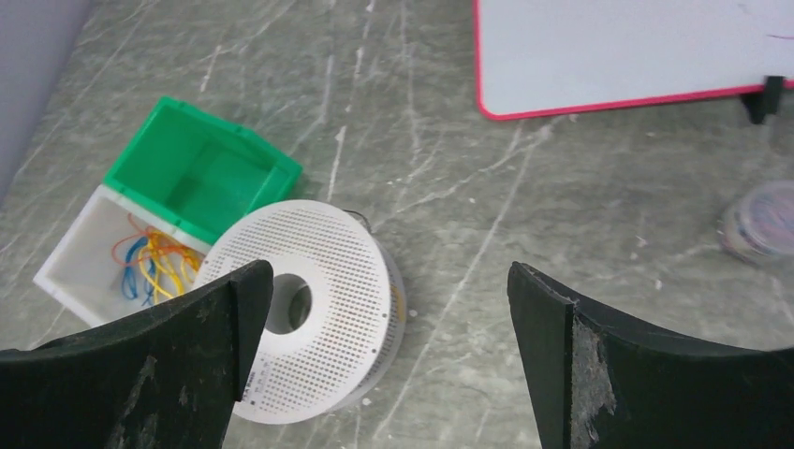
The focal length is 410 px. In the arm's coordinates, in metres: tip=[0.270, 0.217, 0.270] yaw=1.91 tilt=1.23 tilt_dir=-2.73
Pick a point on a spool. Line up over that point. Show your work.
Spool: at (334, 326)
Spot straight below the gripper: (458, 332)
Gap right in the image ≈ -0.100 m
Gap up in the image ≈ 0.001 m
Image right, in the arm's axes = (cos(yaw), sin(yaw)) = (cos(1.91), sin(1.91)) = (-0.333, 0.943)
Image up, in the arm's axes = (-sin(yaw), cos(yaw)) = (-0.943, -0.333)
Move = gap right × image right + gap up × image up = -0.100 × (-0.333, 0.943) + 0.001 × (-0.943, -0.333) = (0.032, -0.095) m
New position = tip + move = (0.270, 0.217) + (0.032, -0.095) = (0.302, 0.122) m
Length of the move = √(0.032² + (-0.095)²) = 0.100 m
Lined up before the move (within 0.02 m)? 0.100 ≥ 0.02, so no
